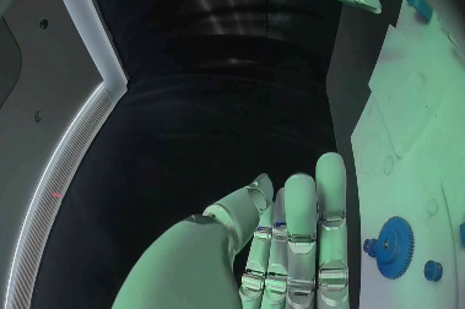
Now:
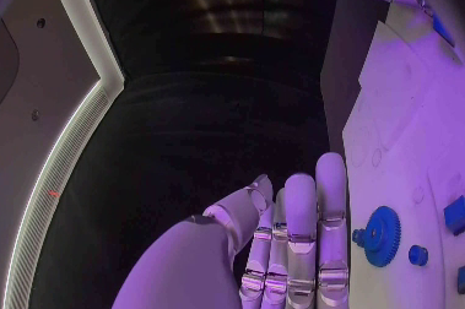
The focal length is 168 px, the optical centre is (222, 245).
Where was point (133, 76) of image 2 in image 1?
[136, 78]
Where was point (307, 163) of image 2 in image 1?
[310, 165]
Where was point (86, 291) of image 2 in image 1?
[88, 294]
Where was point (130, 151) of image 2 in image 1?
[133, 153]
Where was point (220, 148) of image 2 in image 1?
[224, 151]
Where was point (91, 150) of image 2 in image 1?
[94, 151]
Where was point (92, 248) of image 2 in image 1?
[94, 251]
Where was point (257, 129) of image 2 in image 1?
[261, 132]
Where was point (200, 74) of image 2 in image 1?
[204, 75]
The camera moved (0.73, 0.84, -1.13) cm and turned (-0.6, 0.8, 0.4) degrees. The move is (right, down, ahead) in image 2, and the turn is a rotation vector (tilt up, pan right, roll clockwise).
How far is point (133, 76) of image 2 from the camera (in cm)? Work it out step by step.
Match in image 1: (136, 78)
Lens distortion: too large to triangulate
Depth ≈ 113.6 cm
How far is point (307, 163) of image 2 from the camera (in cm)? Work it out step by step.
Match in image 1: (310, 165)
Lens distortion: too large to triangulate
Depth ≈ 67.2 cm
